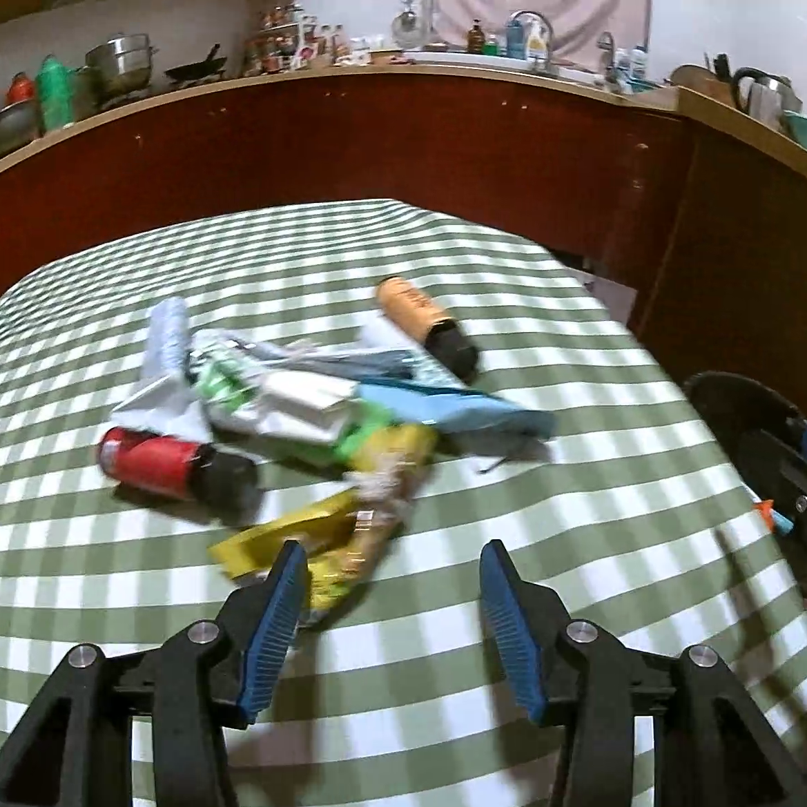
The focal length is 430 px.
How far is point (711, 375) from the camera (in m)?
0.301
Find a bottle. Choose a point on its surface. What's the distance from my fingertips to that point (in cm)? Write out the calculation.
Where the fingertips would meet: pixel (395, 558), depth ≈ 13.1 cm
Bottle: pixel (407, 306), depth ≈ 20.1 cm
Forward = object depth - fingertip depth = 20.1 - 13.1 = 7.0 cm
Right of the fingertips ≈ 0.6 cm
Down from the fingertips ≈ -10.3 cm
Straight-line distance = √(forward² + right² + down²) = √(7.0² + 0.6² + (-10.3)²) = 12.5 cm
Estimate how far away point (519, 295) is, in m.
0.243
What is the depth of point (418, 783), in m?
0.093
